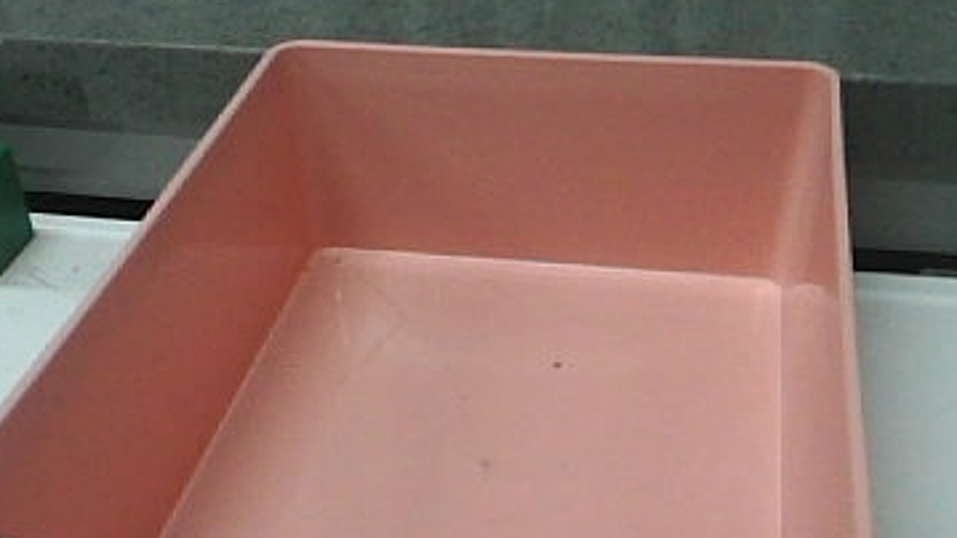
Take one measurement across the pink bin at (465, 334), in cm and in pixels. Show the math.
Physical span ≈ 23.9 cm
Edge pixels: (46, 356), (866, 478)
Span in the image = √((866 - 46)² + (478 - 356)²) = 829 px
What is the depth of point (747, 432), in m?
0.511
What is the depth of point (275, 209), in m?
0.574
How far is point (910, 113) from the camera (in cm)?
55.0
